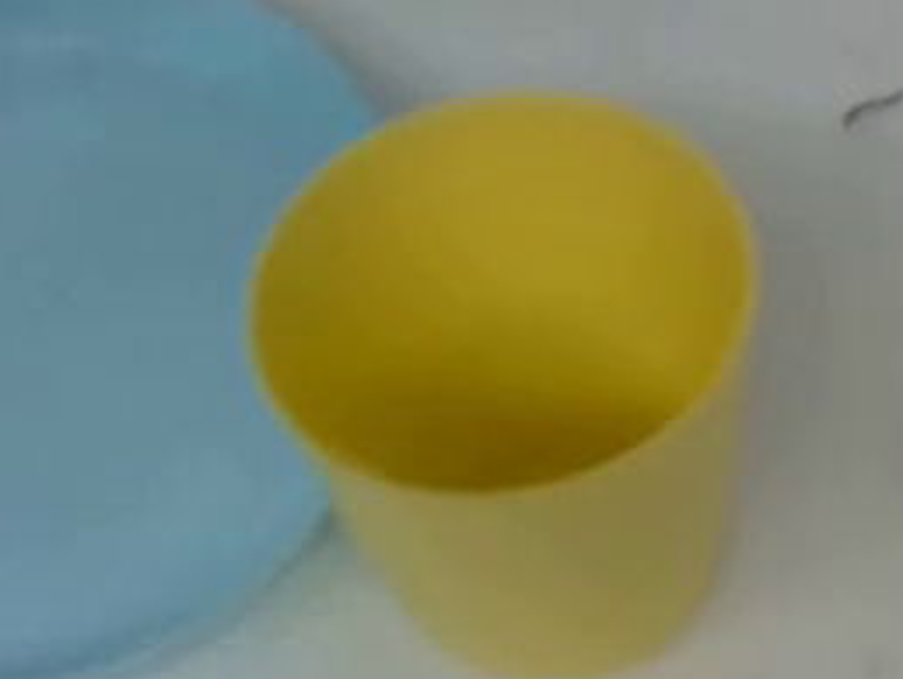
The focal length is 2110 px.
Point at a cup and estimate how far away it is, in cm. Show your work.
Pixel: (502, 309)
Edges: (504, 96), (504, 673)
Apparent size = 673 - 96 = 577 px
True size ≈ 10.2 cm
Depth = focal length · true size / apparent size = 2110 · 10.2 / 577 = 37.3 cm
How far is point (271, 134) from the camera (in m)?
0.457
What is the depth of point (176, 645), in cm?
40.2
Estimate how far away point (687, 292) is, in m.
0.358
